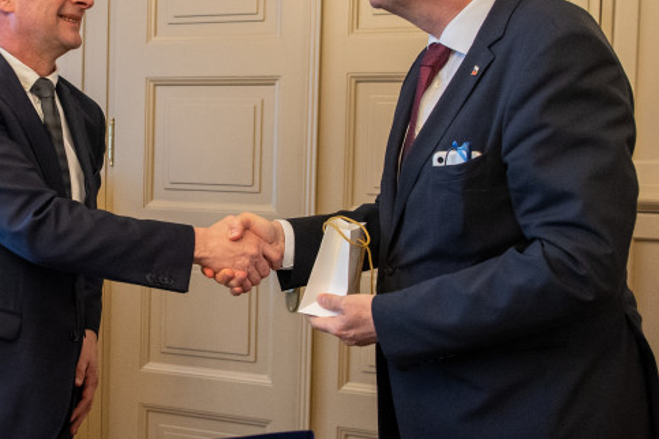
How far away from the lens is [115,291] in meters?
2.58

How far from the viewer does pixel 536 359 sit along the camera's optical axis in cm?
126

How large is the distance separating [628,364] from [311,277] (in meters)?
0.47

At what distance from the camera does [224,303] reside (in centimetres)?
252

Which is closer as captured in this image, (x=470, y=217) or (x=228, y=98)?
(x=470, y=217)

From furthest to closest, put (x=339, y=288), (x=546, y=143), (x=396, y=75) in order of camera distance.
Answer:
(x=396, y=75), (x=339, y=288), (x=546, y=143)

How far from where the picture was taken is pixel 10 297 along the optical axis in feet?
4.96

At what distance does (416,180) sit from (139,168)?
137 centimetres

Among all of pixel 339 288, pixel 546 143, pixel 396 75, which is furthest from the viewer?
pixel 396 75

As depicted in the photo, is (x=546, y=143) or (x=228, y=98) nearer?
(x=546, y=143)

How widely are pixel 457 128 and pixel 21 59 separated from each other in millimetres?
870

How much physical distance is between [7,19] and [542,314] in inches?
43.1

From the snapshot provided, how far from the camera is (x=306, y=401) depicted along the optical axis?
245 cm

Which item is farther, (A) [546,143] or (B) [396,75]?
(B) [396,75]

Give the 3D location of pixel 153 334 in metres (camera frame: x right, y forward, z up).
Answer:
(-0.50, 2.58, -0.33)

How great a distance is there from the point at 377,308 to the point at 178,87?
142 cm

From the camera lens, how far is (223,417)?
100.0 inches

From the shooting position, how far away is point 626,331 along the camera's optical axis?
1.32m

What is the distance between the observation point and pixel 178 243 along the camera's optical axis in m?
1.60

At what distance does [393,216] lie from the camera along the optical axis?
4.60ft

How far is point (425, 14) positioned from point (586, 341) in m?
0.55

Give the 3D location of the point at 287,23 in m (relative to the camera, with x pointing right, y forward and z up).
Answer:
(-0.11, 2.42, 0.51)

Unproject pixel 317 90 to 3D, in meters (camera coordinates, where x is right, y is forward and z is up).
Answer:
(-0.03, 2.40, 0.33)
